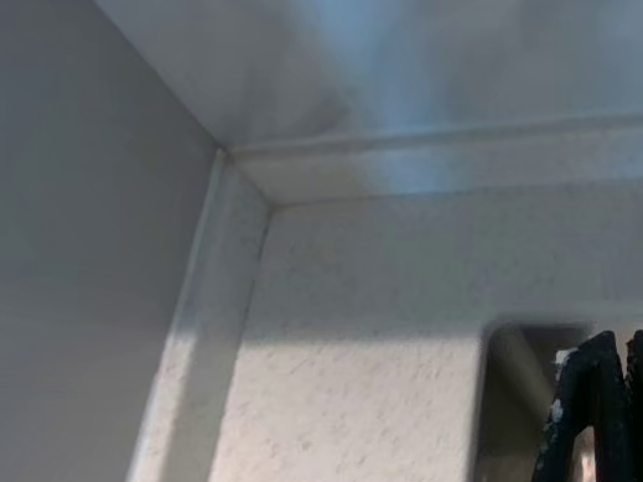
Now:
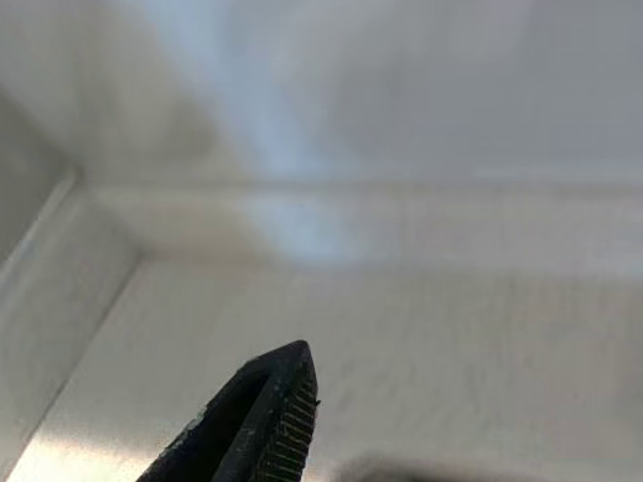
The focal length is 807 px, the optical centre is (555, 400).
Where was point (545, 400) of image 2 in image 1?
[611, 262]
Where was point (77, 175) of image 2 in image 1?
[225, 153]
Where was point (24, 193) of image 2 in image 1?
[196, 172]
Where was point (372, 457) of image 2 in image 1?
[503, 316]
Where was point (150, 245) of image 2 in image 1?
[280, 198]
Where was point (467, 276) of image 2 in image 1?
[533, 189]
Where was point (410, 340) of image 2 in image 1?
[505, 237]
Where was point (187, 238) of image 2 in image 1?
[314, 190]
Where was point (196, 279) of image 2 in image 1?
[325, 219]
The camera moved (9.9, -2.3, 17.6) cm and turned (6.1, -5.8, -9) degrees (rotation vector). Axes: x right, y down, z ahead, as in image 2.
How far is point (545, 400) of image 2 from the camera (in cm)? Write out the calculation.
In image 1: (611, 262)
Lens distortion: small
Corrected for the turn = (611, 262) rotated by (-6.1, 5.8, 9) degrees = (707, 364)
Parallax in x = 707 - 545 = 162 px
Pixels from centre = 707 - 555 = 152 px
Depth = (focal length · move right - pixels from centre · move ahead) / parallax = (807 · 9.9 - 152 · 17.6) / 162 = (7989.3 - 2675.2) / 162 = 5314.1 / 162 = 32.8 cm
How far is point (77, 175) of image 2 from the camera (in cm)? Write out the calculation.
In image 1: (225, 153)
Lens distortion: small
Corrected for the turn = (225, 153) rotated by (-6.1, 5.8, 9) degrees = (357, 211)
Parallax in x = 357 - 77 = 280 px
Pixels from centre = 357 - 555 = -198 px
Depth = (focal length · move right - pixels from centre · move ahead) / parallax = (807 · 9.9 - (-198) · 17.6) / 280 = (7989.3 - (-3484.8)) / 280 = 11474.1 / 280 = 41.0 cm
